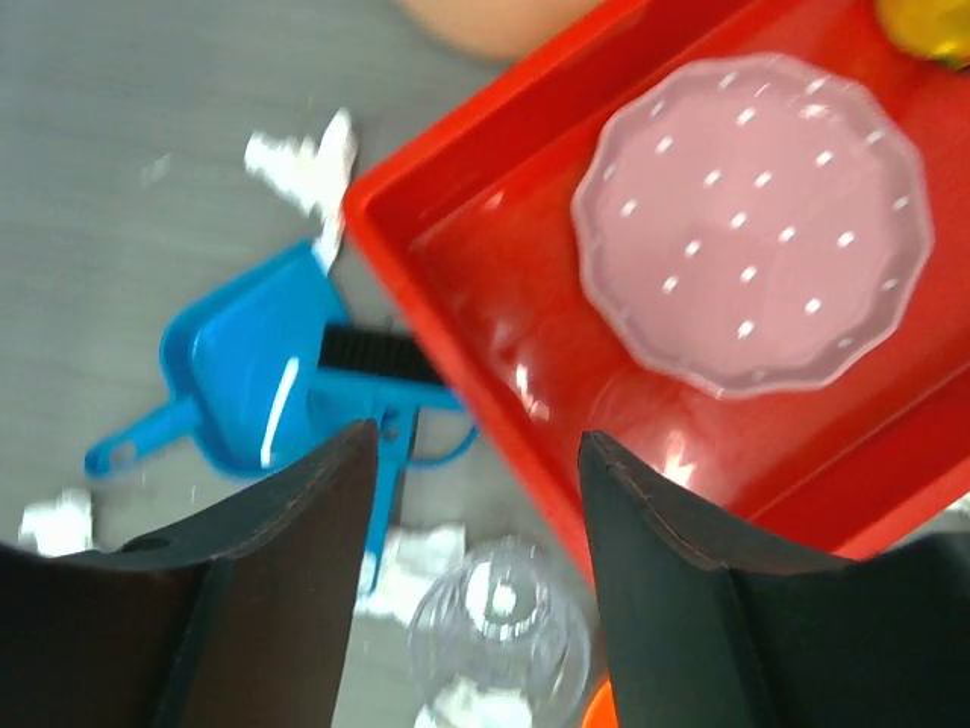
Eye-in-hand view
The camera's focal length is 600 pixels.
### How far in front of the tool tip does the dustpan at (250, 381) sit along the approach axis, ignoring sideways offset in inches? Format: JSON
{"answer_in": 6}

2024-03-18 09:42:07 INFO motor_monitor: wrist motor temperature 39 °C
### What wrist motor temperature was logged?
39 °C

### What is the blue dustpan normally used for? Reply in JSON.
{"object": "blue dustpan", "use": "collecting swept-up dirt and debris"}

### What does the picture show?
A dark two-fingered gripper is above a grey surface with a red tray holding a pink scalloped plate, a blue dustpan and brush, a clear cup and white scraps.

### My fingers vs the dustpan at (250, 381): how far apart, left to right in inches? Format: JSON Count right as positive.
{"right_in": -6}

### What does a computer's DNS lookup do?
Turns domain names into IP addresses

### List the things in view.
Red tray, pink plate, blue dustpan, brush, clear cup, white scraps, gripper fingers

